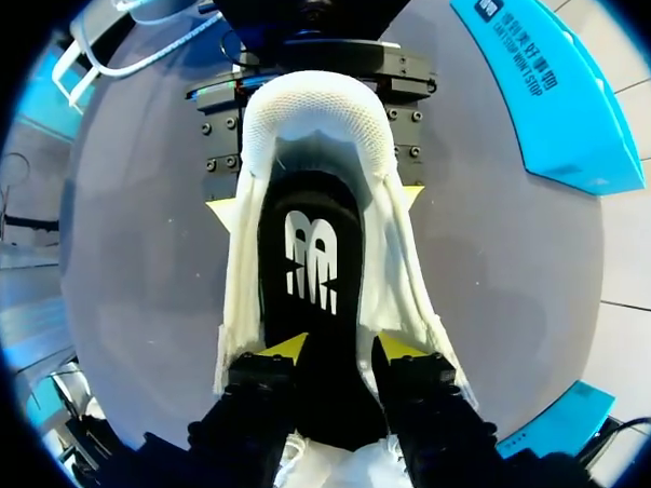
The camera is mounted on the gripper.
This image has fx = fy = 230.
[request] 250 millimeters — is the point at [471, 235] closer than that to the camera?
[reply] Yes
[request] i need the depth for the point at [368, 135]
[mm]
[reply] Approximately 61 millimeters
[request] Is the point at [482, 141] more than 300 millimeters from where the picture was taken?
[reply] No
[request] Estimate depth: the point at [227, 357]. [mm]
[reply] Approximately 79 millimeters
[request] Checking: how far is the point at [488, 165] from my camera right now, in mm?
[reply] Approximately 173 millimeters
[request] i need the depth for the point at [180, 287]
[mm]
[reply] Approximately 161 millimeters
